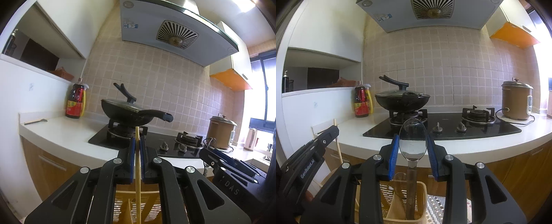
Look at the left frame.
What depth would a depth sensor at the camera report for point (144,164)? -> 3.0 inches
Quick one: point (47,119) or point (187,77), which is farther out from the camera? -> Point (187,77)
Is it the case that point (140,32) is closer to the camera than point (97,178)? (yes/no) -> No
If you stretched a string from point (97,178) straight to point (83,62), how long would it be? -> 38.8 inches
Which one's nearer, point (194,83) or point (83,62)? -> Point (83,62)
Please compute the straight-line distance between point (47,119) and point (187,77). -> 45.9 inches
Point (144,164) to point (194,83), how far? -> 41.8 inches
